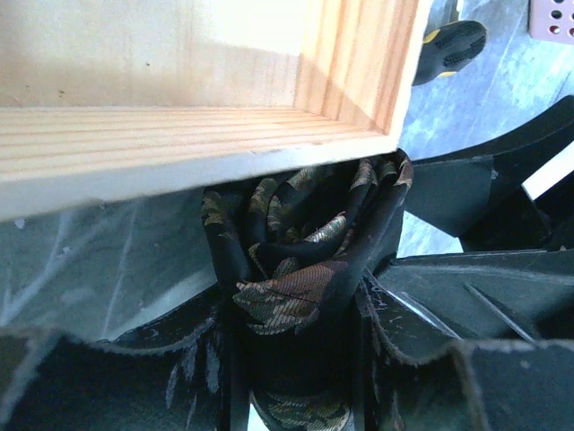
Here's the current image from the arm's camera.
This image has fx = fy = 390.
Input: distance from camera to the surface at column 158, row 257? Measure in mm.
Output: 139 mm.
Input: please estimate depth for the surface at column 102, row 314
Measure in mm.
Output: 132 mm, roughly.
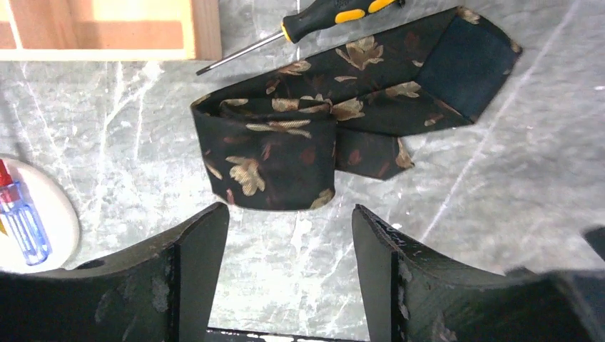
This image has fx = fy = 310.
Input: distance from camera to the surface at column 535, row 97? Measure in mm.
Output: 218 mm.
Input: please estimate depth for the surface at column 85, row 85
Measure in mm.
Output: 247 mm, roughly.
